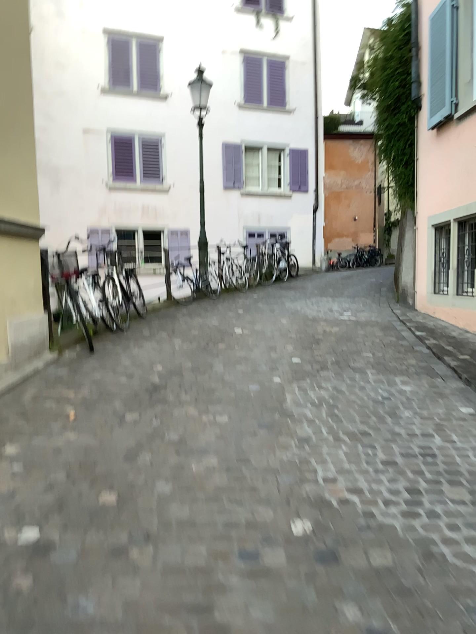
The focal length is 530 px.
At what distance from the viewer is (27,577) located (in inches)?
76.3

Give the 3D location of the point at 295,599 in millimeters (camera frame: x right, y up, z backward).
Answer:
(203, -1014, -1850)

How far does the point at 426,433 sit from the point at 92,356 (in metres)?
2.94

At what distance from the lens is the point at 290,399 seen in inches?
151

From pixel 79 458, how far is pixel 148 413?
71cm

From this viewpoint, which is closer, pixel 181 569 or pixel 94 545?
pixel 181 569

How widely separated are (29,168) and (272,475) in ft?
11.2

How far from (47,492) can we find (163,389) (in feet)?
5.08

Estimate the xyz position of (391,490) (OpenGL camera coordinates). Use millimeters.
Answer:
(754, -880, -2576)

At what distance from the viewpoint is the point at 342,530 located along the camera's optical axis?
2.26m

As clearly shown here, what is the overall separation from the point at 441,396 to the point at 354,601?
2433mm

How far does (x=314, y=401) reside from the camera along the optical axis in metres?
3.79

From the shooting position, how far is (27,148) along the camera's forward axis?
4.54 meters

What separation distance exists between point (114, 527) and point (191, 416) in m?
1.27

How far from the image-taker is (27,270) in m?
4.64

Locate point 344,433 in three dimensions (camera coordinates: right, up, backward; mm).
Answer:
(658, -756, -3234)

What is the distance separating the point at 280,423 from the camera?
3.38m

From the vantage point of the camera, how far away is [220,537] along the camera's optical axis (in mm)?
2197

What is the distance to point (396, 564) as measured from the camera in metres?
2.03
